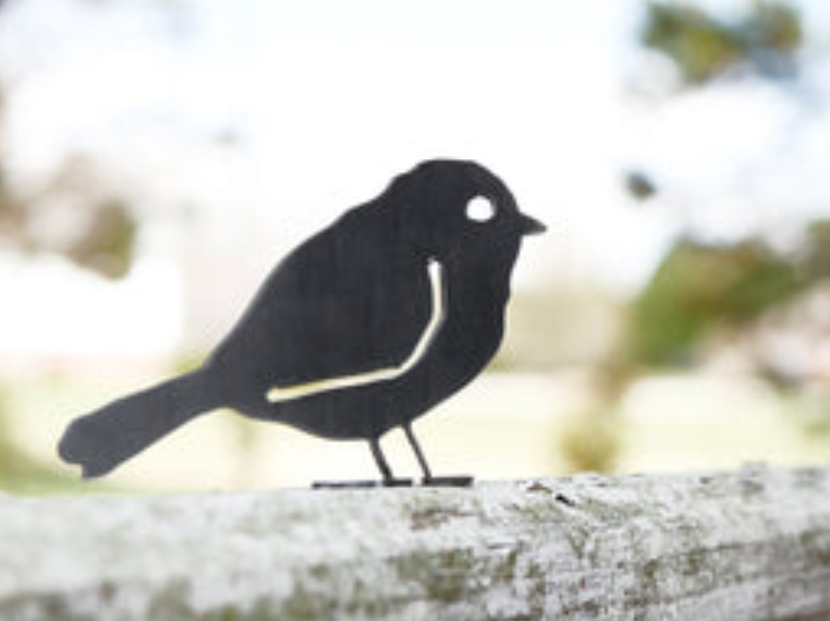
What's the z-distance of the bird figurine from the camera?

73.9 cm

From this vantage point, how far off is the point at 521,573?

73.6 cm

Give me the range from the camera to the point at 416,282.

75.4 cm

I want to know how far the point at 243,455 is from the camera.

73.4 cm

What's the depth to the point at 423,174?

76.7 cm

